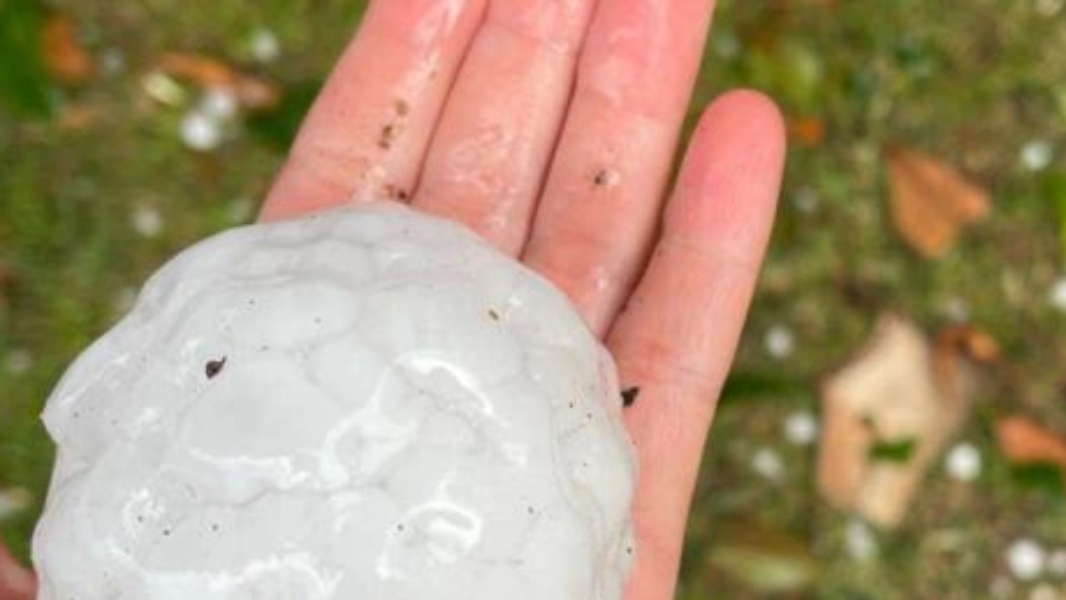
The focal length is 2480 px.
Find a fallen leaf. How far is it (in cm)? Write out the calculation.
Position in the image: (888, 420)
Endpoints: (853, 510), (923, 334)
Apparent span = √((923 − 853)² + (510 − 334)²) = 189 px
Actual span ≈ 8.7 cm
Distance from the camera = focal length × actual span / apparent span = 2480 × 8.7 / 189 = 114.2 cm
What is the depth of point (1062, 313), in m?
1.160
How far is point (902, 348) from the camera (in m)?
1.152
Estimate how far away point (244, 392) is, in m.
0.848
